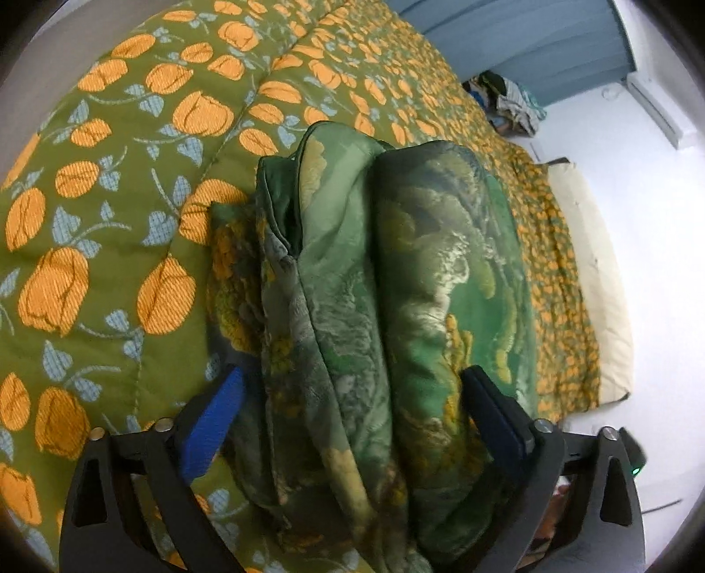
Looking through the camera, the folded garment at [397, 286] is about 0.101 metres away.
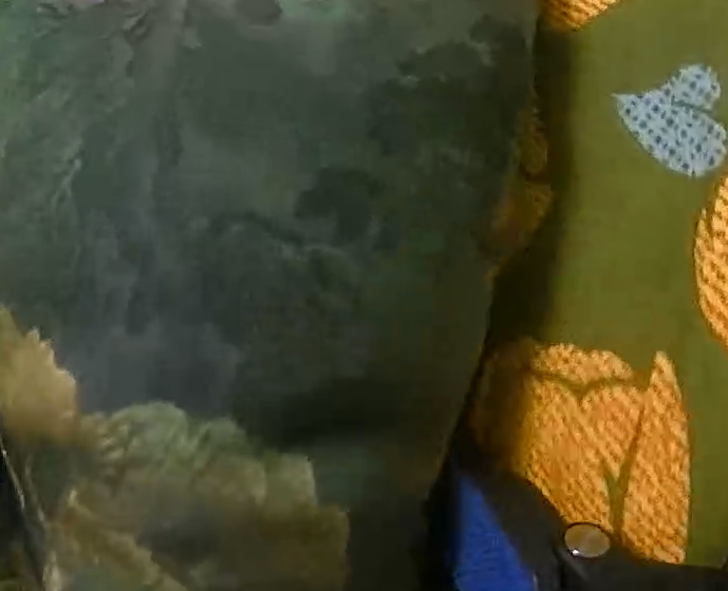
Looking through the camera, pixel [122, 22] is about 0.091 metres away.
